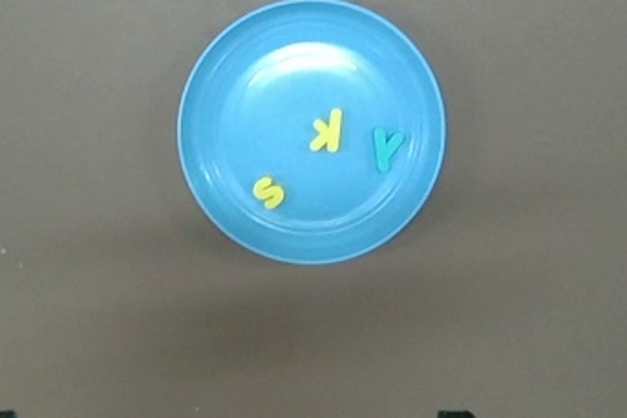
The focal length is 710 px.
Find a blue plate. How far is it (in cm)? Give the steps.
Position in the image: (311, 106)
Edge pixels: (180, 131), (445, 131)
Size in pixels = 445 - 180 = 265 px
True size ≈ 19.6 cm
Depth = focal length × true size / size in pixels = 710 × 19.6 / 265 = 52.5 cm
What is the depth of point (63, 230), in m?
0.560
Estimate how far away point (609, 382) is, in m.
0.568
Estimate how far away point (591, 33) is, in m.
0.534
